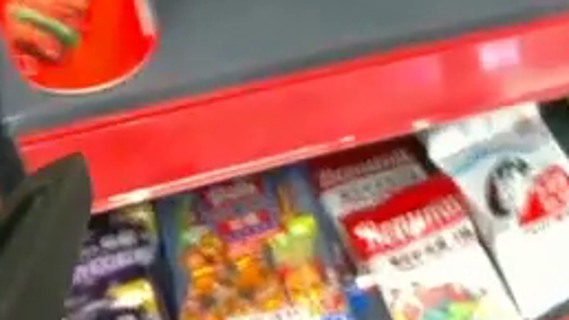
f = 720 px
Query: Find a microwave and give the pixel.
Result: I don't see a microwave.
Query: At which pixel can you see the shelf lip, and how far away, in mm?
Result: x=342, y=84, 320 mm
